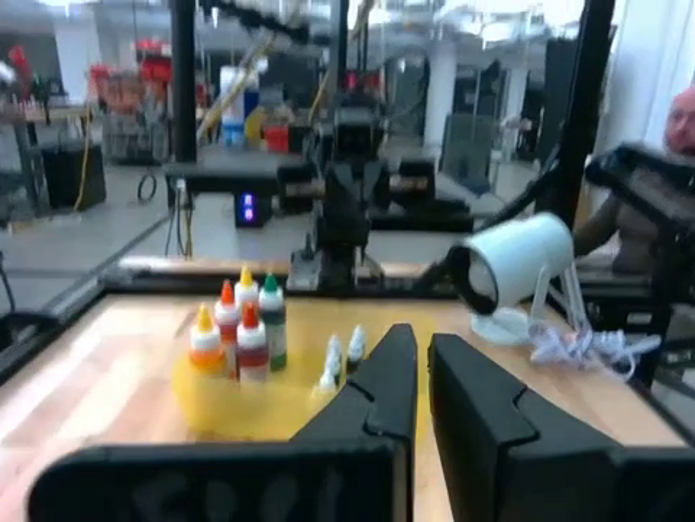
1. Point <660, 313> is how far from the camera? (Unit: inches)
31.3
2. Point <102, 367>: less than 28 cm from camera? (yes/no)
no
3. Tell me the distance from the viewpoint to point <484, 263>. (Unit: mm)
610
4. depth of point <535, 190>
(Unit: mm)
742
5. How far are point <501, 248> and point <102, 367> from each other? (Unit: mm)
485
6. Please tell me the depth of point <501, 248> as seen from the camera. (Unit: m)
0.609
